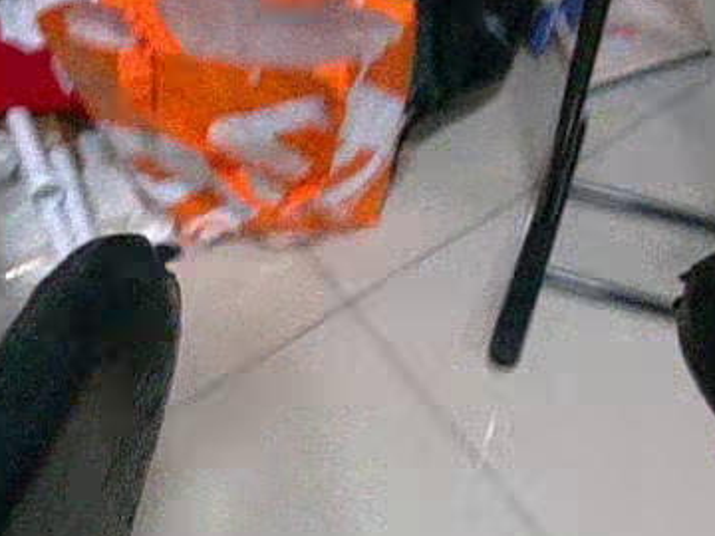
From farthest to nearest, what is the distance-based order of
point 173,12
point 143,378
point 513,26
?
point 513,26 → point 173,12 → point 143,378

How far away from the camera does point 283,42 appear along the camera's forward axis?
2.599 feet

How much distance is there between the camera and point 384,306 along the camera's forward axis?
0.94 metres

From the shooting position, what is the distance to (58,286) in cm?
8.6

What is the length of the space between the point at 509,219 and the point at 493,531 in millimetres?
385

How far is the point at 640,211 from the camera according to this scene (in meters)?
0.99

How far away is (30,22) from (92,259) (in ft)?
3.63

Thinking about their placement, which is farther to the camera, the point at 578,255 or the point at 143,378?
the point at 578,255

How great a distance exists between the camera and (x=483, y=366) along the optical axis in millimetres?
889

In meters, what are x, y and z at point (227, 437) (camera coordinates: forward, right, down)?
(0.866, -0.137, 0.179)

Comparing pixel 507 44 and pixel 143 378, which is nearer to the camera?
pixel 143 378

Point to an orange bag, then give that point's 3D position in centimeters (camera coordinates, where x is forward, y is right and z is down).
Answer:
[239, 90], at (77.7, -11.4, -17.2)

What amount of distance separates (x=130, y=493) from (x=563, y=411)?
80.8 centimetres

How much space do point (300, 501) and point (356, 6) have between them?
1.609 ft

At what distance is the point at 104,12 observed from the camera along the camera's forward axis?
0.84m

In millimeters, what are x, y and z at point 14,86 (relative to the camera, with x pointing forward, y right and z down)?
(1032, -436, -233)

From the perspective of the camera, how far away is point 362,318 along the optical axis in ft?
3.06

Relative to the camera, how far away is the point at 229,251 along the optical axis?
992mm
